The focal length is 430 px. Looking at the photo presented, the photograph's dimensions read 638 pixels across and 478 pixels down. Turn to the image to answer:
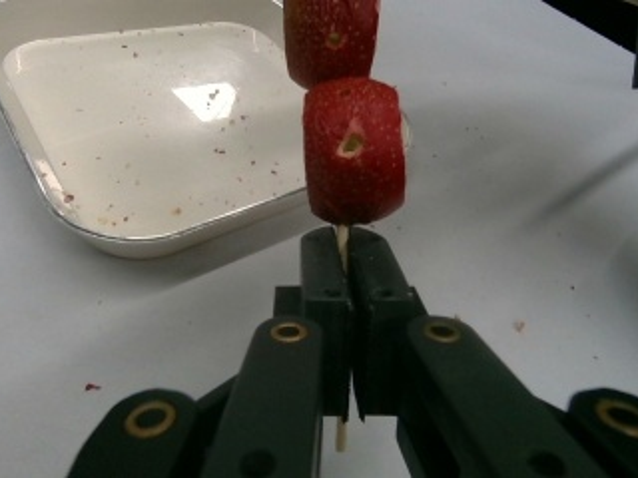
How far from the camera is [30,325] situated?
0.382 feet

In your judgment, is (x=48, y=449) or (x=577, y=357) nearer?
(x=48, y=449)

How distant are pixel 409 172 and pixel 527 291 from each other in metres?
0.072

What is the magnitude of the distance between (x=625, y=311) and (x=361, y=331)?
15.8cm

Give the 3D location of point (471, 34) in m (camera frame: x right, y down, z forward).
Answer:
(0.115, -0.154, 0.332)

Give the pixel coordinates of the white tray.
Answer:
(62, 198)

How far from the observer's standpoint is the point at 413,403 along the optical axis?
0.070m

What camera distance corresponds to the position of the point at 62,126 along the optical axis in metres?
0.162

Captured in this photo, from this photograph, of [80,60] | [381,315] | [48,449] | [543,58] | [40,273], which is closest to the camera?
[381,315]

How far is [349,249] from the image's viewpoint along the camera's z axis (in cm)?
9.5

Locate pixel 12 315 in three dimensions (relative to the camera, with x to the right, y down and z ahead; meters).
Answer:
(-0.087, 0.022, 0.117)

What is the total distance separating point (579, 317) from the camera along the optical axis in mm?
174

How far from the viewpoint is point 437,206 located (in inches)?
7.67

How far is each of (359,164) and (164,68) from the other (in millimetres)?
159

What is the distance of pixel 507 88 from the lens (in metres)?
0.290

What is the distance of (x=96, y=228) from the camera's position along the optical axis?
13.8 cm

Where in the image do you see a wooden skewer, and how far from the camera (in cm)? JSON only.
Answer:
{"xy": [341, 245], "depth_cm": 9.6}

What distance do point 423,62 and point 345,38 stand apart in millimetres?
215

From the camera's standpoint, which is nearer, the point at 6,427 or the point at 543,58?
the point at 6,427
